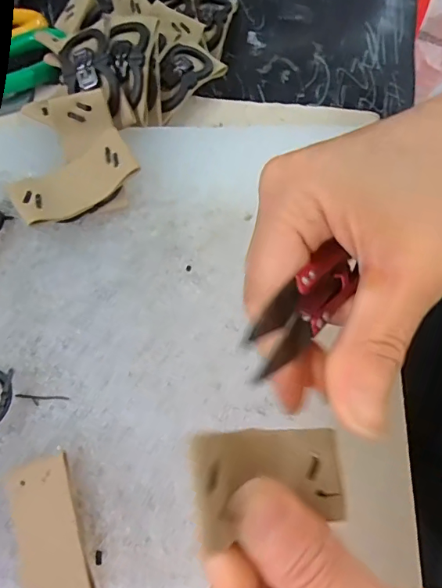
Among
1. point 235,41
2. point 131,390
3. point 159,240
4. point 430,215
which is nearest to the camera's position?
point 430,215

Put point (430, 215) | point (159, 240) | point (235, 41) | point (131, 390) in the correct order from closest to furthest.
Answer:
1. point (430, 215)
2. point (131, 390)
3. point (159, 240)
4. point (235, 41)

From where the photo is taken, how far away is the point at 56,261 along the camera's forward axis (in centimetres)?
22.8

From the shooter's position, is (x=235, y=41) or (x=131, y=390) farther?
(x=235, y=41)

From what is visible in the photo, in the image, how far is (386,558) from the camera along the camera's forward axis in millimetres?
184

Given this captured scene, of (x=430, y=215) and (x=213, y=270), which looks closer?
(x=430, y=215)

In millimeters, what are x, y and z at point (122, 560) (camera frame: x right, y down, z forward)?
(-41, 110, 188)

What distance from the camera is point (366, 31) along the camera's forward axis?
1.051 ft

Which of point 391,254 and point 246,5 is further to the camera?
point 246,5

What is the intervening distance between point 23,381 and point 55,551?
0.07 metres

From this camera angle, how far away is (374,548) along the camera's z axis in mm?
187

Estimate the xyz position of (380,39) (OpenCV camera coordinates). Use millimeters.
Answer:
(110, -175, 320)

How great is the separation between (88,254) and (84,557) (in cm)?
13.4

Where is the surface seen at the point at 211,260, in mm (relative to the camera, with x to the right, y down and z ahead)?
(-5, -16, 227)

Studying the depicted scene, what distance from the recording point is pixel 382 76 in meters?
0.31

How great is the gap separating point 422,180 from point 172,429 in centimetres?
14.0

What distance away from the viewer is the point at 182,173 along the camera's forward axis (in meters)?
0.24

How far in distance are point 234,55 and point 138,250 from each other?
176mm

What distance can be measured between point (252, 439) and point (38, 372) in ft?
0.41

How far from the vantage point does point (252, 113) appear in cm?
28.0

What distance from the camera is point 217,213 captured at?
0.23 metres

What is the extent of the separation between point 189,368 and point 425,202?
4.84 inches

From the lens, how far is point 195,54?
27.2cm
